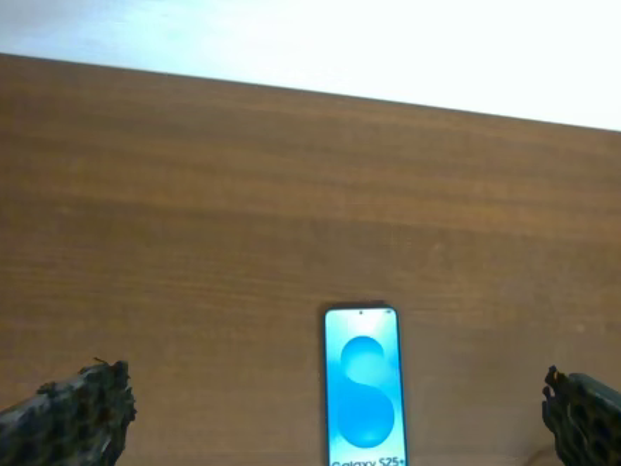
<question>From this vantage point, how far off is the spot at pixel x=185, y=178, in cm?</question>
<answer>48.7 centimetres</answer>
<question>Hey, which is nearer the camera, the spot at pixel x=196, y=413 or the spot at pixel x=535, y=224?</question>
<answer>The spot at pixel x=196, y=413</answer>
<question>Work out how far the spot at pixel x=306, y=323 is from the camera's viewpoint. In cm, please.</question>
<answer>45.9 centimetres</answer>
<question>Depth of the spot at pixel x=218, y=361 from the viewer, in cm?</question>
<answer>44.3 centimetres</answer>
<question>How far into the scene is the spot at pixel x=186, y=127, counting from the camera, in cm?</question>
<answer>50.1 centimetres</answer>
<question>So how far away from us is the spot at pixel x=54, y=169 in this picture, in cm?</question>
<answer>47.7 centimetres</answer>
